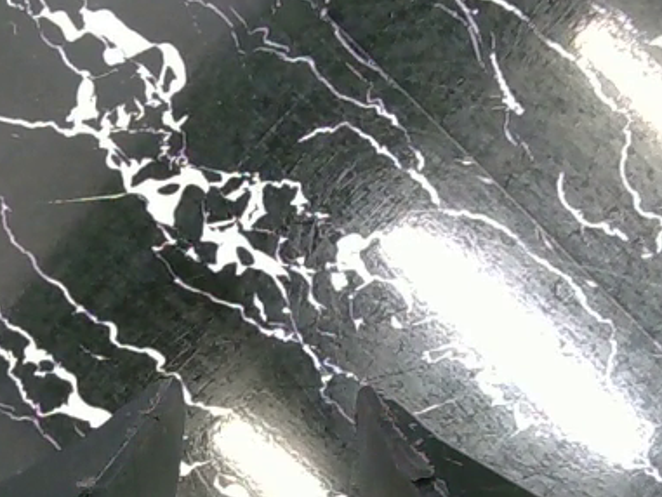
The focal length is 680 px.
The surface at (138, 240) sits 0.29 metres from the camera.
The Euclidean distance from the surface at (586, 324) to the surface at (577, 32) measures 0.12 metres.
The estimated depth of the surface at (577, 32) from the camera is 0.30 metres.
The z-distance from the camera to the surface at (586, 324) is 0.30 metres.
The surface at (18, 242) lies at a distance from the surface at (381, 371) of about 0.17 metres.
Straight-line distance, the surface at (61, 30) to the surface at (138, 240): 0.09 metres.
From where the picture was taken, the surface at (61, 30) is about 0.28 metres away.
